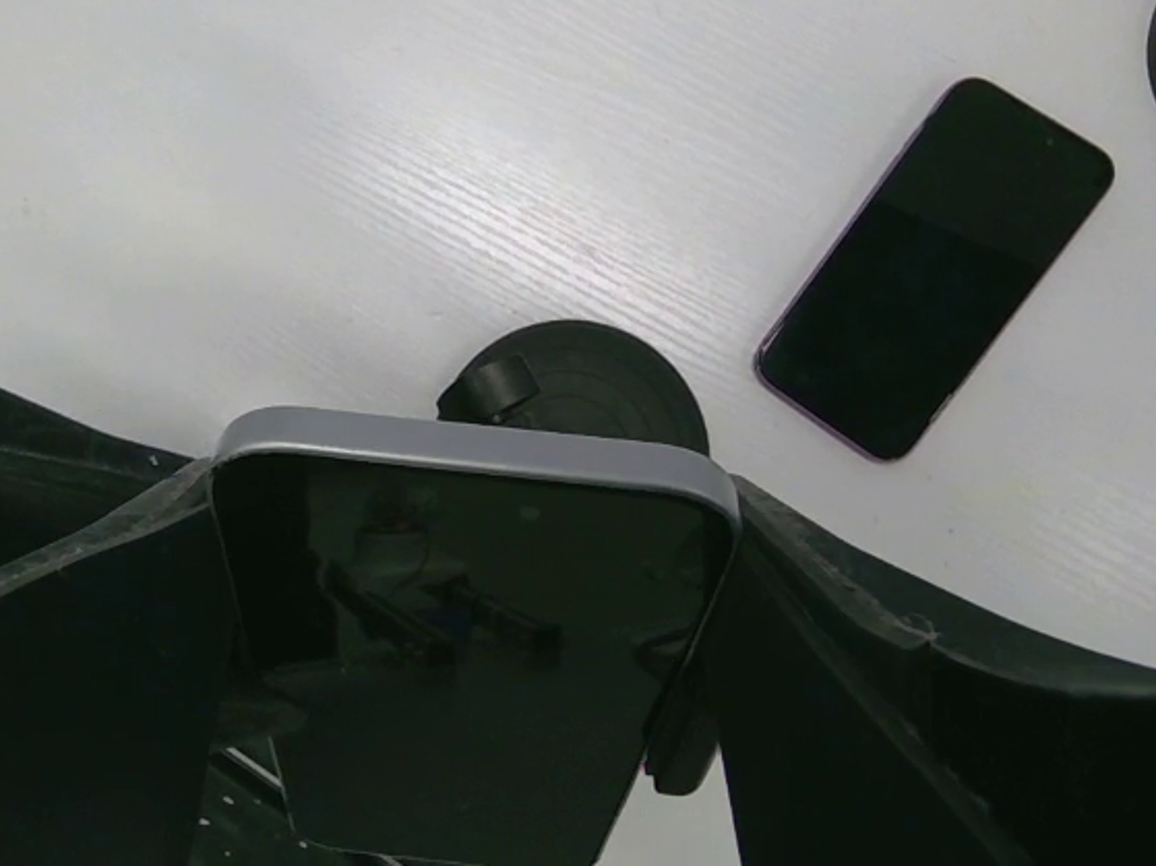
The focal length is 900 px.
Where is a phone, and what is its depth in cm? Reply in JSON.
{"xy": [981, 205], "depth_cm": 34.6}
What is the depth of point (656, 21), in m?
0.373
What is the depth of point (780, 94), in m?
0.366
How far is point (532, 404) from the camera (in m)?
0.369
